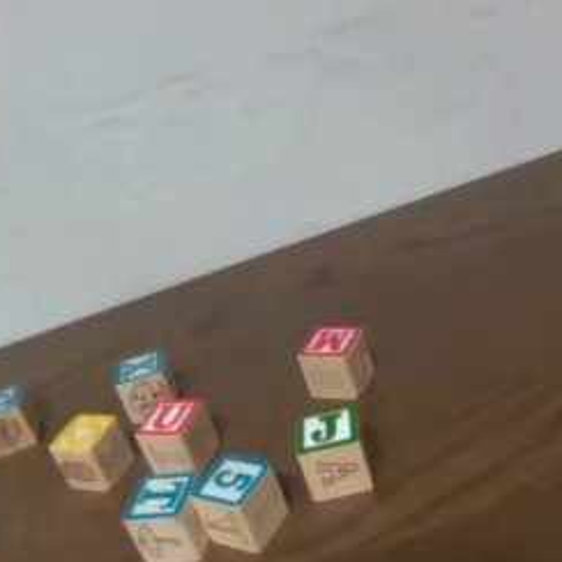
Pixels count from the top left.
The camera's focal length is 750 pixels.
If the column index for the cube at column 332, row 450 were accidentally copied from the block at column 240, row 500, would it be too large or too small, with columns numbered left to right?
too small
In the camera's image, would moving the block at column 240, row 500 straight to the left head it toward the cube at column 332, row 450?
no
